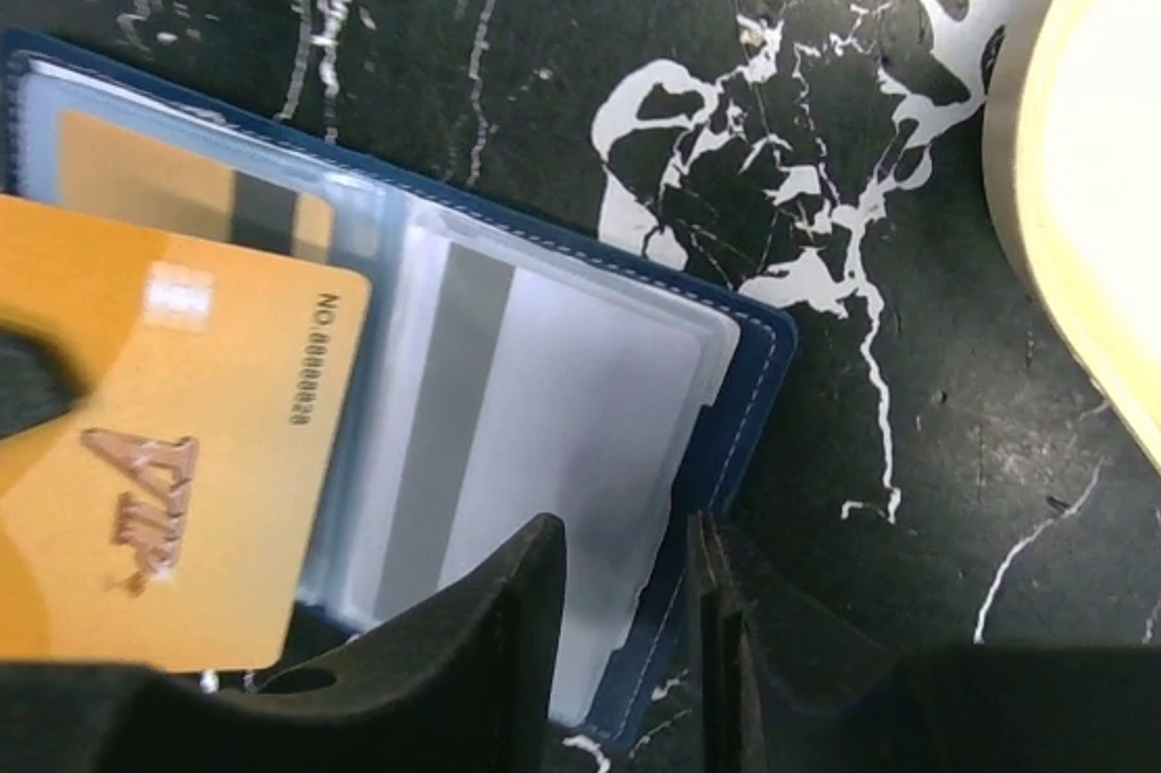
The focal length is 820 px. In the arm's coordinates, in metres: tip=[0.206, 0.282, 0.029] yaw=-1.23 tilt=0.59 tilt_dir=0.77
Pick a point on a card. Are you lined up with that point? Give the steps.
Card: at (121, 176)
Spot straight below the gripper: (643, 497)
Offset right in the image ≈ -0.096 m
Offset up in the image ≈ 0.058 m
Image right, in the arm's axes = (cos(yaw), sin(yaw)) = (cos(-1.23), sin(-1.23)) = (0.334, -0.942)
Image up, in the arm's axes = (-sin(yaw), cos(yaw)) = (0.942, 0.334)
Move = offset right × image right + offset up × image up = -0.096 × (0.334, -0.942) + 0.058 × (0.942, 0.334) = (0.023, 0.110) m
Target = tip + move = (0.206, 0.282) + (0.023, 0.110) = (0.229, 0.392) m
Distance to move = √(0.023² + 0.110²) = 0.112 m
Lined up (within 0.02 m)? 0.112 ≥ 0.02, so no
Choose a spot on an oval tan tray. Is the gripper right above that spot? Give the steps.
Oval tan tray: at (1159, 136)
Spot straight below the gripper: (643, 497)
Offset right in the image ≈ 0.078 m
Offset up in the image ≈ 0.069 m
Image right, in the arm's axes = (cos(yaw), sin(yaw)) = (cos(-1.23), sin(-1.23)) = (0.334, -0.942)
Image up, in the arm's axes = (-sin(yaw), cos(yaw)) = (0.942, 0.334)
Move = offset right × image right + offset up × image up = 0.078 × (0.334, -0.942) + 0.069 × (0.942, 0.334) = (0.091, -0.050) m
Target = tip + move = (0.206, 0.282) + (0.091, -0.050) = (0.297, 0.232) m
Distance to move = √(0.091² + (-0.050)²) = 0.104 m
Lined up (within 0.02 m)? 0.104 ≥ 0.02, so no
